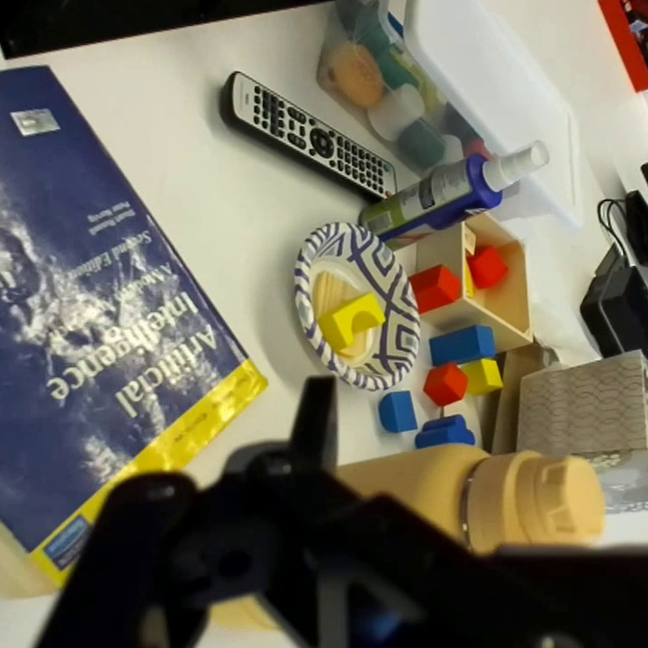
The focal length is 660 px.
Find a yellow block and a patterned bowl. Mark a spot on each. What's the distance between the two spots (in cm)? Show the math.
Yellow block: pixel (351, 321), depth ≈ 56.5 cm
Patterned bowl: pixel (396, 347), depth ≈ 61.6 cm
Difference in the image plane ≈ 4.6 cm
Depth difference = 61.6 - 56.5 = 5.1 cm
Straight-line distance = √(difference in the image plane² + depth difference²) = √(4.6² + 5.1²) = 6.9 cm
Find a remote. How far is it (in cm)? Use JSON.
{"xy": [316, 139], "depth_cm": 61.6}
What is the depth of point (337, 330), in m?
0.543
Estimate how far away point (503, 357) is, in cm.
78.3
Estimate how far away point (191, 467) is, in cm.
43.7
